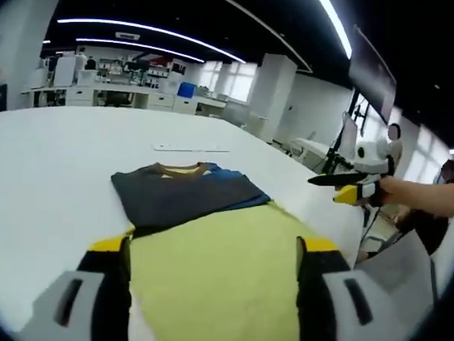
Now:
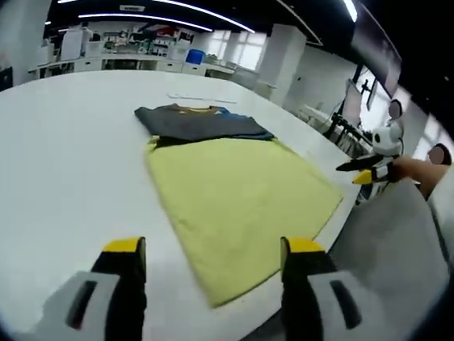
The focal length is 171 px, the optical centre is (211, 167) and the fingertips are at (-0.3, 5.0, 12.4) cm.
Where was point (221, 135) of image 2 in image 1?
[209, 210]
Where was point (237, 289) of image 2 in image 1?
out of view
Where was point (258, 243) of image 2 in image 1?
out of view
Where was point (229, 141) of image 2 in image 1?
[218, 216]
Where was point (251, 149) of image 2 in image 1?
[244, 223]
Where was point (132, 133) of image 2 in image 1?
[107, 207]
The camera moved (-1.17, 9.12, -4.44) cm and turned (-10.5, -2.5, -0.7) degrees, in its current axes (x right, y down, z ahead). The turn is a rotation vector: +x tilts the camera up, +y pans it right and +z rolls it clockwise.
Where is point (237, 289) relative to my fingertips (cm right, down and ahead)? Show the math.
Match in image 1: out of view, so can't triangulate
Depth by eye ≈ 13.0 cm
Right of the camera ≈ 2.5 cm
Down from the camera ≈ 11.6 cm
From the fingertips = (right, down, depth) - fingertips = (2.5, 11.6, 13.0) - (-0.3, 5.0, 12.4) = (2.8, 6.6, 0.6) cm
Between the fingers? no
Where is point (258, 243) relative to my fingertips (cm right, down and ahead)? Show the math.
Match in image 1: out of view, so can't triangulate
Depth by eye ≈ 17.9 cm
Right of the camera ≈ 5.5 cm
Down from the camera ≈ 8.8 cm
From the fingertips = (right, down, depth) - fingertips = (5.5, 8.8, 17.9) - (-0.3, 5.0, 12.4) = (5.8, 3.8, 5.5) cm
Between the fingers? no
